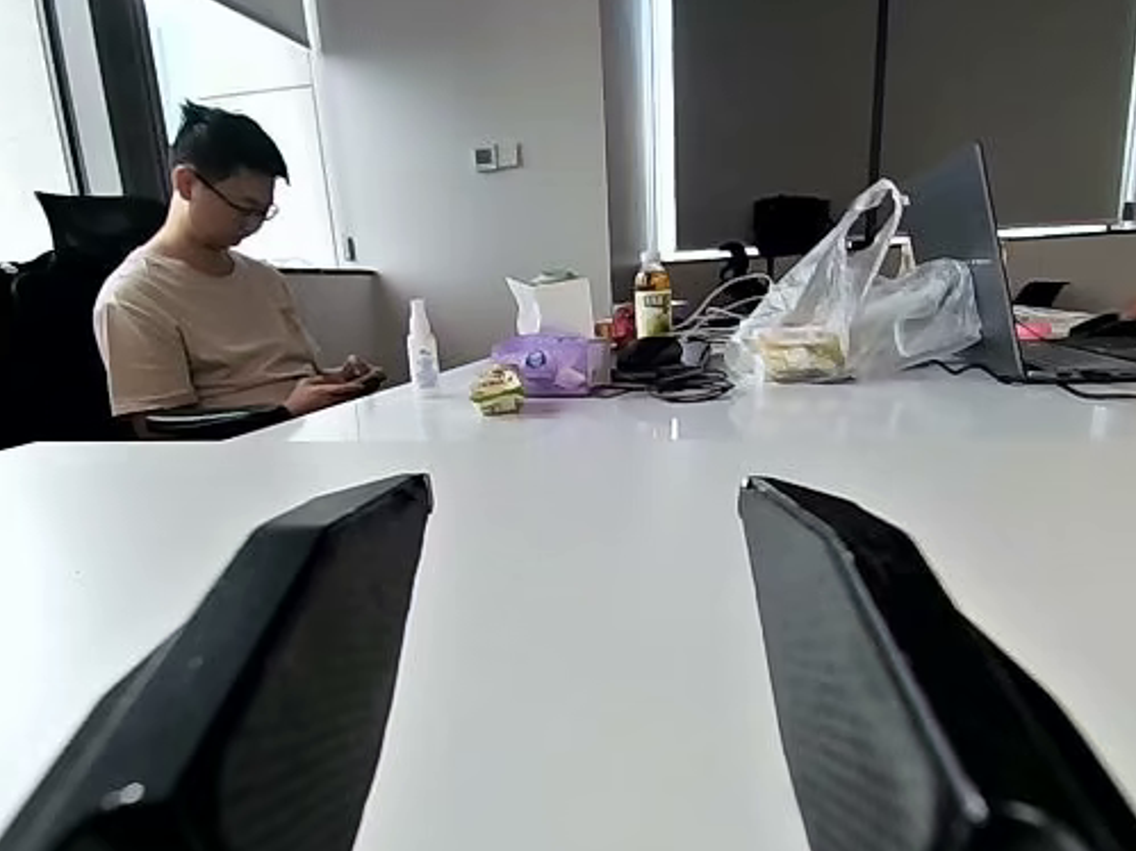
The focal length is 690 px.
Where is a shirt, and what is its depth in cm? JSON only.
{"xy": [183, 335], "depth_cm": 131.1}
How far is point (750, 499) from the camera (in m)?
0.097
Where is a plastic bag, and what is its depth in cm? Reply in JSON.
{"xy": [836, 319], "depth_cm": 79.6}
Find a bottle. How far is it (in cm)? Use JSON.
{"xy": [654, 285], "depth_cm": 107.6}
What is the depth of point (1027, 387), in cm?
68.2
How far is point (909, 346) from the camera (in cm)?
80.0
